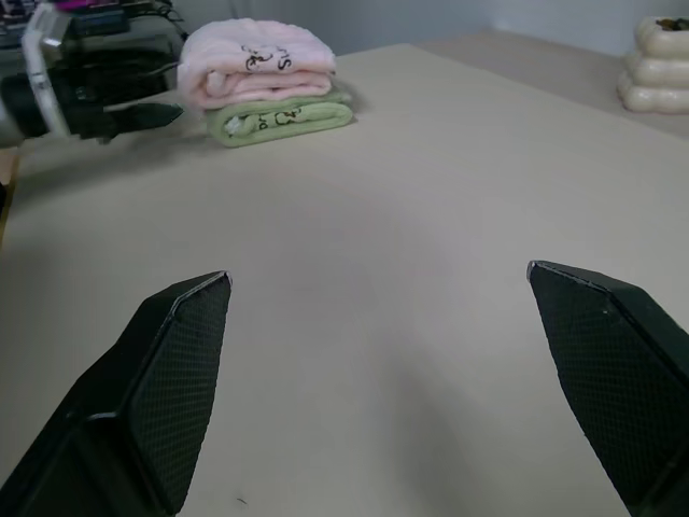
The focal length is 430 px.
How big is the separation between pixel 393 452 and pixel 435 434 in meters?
0.019

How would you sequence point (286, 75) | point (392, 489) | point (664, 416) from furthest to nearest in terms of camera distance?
point (286, 75) > point (392, 489) > point (664, 416)

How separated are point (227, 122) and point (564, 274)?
1.342ft

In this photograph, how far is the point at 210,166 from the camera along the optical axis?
1.376 ft

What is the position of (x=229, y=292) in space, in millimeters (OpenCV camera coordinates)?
(-27, 9, 103)

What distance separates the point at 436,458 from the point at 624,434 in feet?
0.383

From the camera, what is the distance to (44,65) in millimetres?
332

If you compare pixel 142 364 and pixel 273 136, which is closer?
pixel 142 364

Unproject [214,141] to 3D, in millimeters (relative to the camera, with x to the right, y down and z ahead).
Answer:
(-139, -125, 466)

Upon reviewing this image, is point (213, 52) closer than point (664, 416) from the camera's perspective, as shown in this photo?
No

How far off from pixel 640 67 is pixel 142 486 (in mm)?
570

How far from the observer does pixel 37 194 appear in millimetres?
395

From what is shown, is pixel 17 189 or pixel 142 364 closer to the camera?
pixel 142 364

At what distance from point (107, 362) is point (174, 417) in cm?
1.4

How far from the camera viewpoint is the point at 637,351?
0.210 feet

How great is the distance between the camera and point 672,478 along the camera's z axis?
6.2 centimetres

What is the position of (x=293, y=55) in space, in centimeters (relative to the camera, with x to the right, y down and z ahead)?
(-4.9, -20.5, 43.4)

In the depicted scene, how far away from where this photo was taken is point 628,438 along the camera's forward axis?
66 mm

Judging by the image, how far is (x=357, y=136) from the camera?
45.4 cm

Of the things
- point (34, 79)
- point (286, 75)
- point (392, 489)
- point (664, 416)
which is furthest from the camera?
point (286, 75)

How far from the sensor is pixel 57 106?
34.4 cm

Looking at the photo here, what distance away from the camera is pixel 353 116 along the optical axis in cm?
49.5

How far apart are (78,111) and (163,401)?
37.9 cm
